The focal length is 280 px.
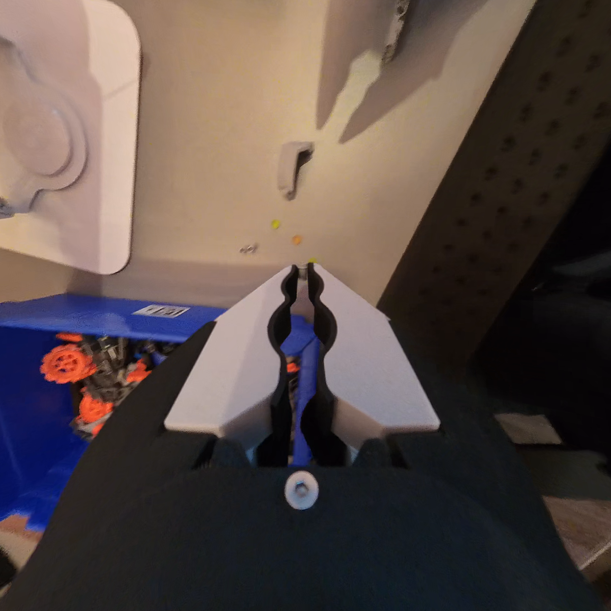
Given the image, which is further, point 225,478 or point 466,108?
point 466,108

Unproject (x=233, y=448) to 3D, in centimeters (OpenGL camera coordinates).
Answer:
(-1.5, -3.0, -5.9)

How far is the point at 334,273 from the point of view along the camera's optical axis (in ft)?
0.889

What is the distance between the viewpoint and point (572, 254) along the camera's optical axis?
22.5 centimetres

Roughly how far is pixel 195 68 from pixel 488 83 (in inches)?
9.32

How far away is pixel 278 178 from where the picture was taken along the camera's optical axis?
247 millimetres

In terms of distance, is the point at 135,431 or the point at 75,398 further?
the point at 75,398

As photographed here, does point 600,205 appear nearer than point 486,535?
No

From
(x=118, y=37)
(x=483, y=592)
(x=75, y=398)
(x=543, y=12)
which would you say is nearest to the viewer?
(x=483, y=592)

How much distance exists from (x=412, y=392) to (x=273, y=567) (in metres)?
0.047

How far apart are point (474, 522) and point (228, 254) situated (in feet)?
0.867

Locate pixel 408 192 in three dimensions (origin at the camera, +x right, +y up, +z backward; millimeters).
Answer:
(91, 100, -243)

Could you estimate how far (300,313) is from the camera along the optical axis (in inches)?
11.28

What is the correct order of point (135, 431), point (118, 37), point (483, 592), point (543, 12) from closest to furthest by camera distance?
point (483, 592) < point (135, 431) < point (543, 12) < point (118, 37)

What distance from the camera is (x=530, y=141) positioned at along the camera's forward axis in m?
0.206

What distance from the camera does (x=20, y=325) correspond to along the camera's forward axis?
19.7 centimetres

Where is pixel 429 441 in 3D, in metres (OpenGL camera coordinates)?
(0.027, -0.029, -0.062)

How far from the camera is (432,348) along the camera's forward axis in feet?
0.869

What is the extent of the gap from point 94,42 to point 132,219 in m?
0.141

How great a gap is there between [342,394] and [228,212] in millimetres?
234

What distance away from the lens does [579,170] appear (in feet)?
0.686

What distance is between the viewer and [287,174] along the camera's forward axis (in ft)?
0.756

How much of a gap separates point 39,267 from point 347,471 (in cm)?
38.4
